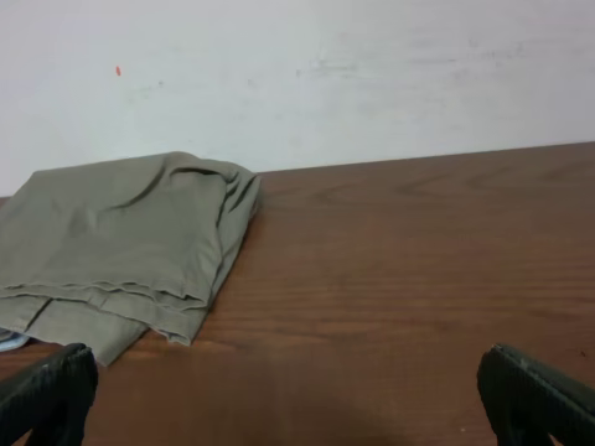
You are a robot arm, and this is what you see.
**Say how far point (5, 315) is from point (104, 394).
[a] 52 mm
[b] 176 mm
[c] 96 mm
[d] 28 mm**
[c]

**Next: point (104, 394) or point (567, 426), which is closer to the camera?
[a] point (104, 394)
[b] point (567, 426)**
[b]

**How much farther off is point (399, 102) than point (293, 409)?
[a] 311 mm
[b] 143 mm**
[a]

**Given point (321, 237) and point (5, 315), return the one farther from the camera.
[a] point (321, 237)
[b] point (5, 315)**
[a]

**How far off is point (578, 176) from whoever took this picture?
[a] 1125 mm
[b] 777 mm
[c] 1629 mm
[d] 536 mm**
[d]

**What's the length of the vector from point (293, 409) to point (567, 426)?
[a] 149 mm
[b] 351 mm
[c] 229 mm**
[c]

